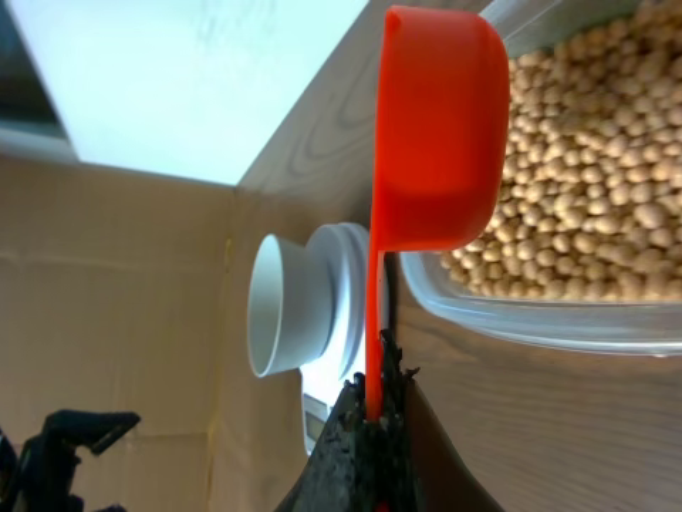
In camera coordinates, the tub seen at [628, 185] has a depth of 14 centimeters.
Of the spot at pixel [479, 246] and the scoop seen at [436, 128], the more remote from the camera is the spot at pixel [479, 246].
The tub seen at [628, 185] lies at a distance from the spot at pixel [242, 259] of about 91 centimeters.
